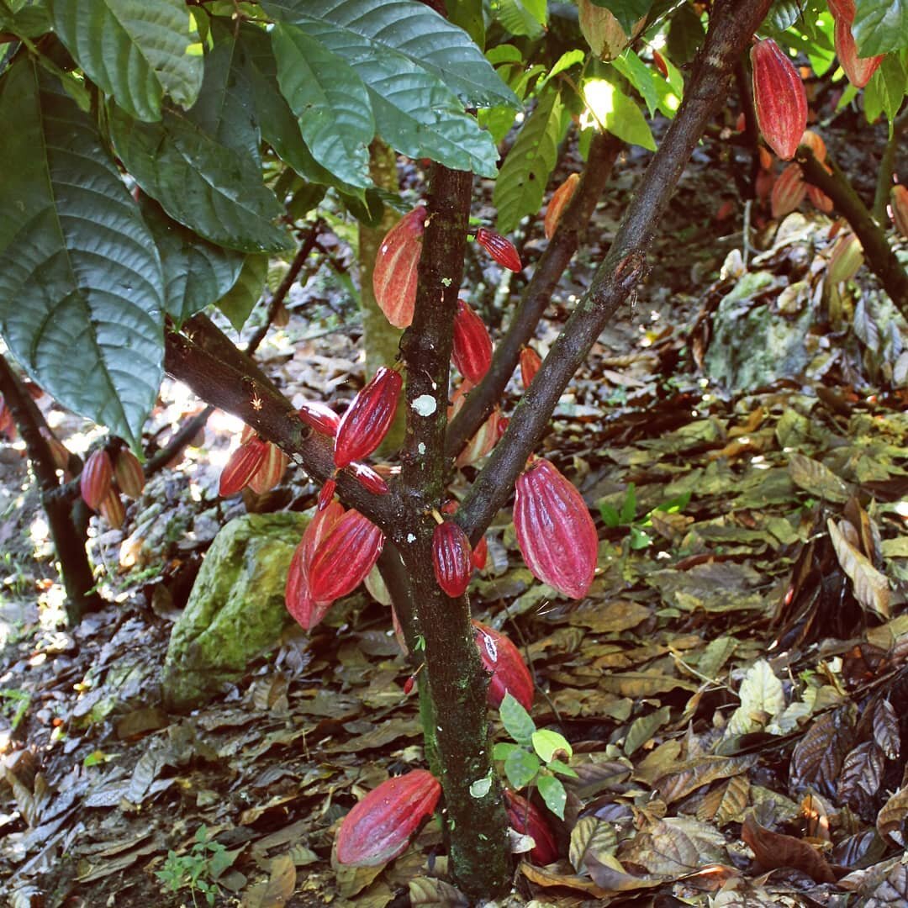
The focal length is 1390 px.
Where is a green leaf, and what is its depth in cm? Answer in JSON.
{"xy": [200, 182], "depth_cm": 142.2}
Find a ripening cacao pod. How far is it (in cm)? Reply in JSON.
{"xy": [554, 530], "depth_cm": 174.7}
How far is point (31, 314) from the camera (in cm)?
131.9
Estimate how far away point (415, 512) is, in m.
1.703
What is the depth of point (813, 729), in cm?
208.6
